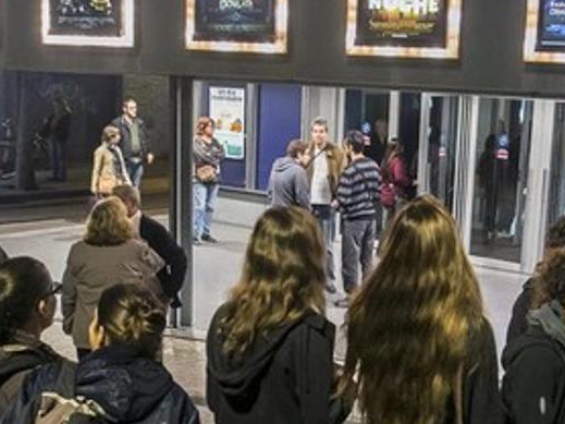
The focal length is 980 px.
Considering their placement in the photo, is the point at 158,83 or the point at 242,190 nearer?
the point at 242,190

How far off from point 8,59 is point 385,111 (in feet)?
17.8

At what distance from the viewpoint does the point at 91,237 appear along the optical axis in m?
5.81

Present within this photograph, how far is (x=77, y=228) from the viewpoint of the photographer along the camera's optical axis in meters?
15.5

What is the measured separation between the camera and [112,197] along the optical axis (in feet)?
19.9

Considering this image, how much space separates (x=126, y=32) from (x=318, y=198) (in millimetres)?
3422

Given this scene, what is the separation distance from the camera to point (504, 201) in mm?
12221

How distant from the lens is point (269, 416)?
11.3ft

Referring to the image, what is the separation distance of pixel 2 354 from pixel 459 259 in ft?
5.20

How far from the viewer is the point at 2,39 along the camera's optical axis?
9.46m

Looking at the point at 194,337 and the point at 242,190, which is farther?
the point at 242,190

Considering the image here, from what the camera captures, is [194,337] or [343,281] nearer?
[194,337]

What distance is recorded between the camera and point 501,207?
12.3 meters

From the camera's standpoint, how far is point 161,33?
877 cm

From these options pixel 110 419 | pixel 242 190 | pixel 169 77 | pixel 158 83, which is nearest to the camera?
pixel 110 419

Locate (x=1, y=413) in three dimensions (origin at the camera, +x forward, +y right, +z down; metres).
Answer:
(3.23, -0.92, 0.66)

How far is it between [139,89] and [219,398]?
66.0ft

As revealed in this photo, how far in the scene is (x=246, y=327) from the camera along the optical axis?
3.47 m

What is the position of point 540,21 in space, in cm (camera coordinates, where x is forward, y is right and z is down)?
(732, 192, -141)

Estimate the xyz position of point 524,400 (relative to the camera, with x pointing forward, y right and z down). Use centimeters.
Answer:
(336, 84, 65)

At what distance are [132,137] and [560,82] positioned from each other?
7.80 metres

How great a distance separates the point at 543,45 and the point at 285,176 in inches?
155

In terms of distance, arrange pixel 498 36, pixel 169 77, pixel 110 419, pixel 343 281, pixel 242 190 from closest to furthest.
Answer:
pixel 110 419 < pixel 498 36 < pixel 169 77 < pixel 343 281 < pixel 242 190
